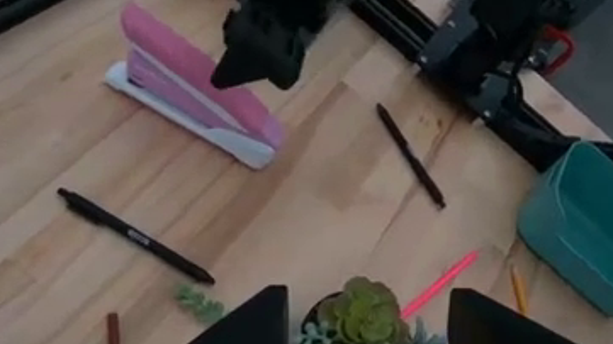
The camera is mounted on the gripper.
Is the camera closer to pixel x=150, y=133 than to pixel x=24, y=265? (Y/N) N
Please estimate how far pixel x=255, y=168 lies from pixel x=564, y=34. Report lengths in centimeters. It's about 220.7 centimetres.
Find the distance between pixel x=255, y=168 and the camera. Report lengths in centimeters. Looks like 54.0 centimetres.
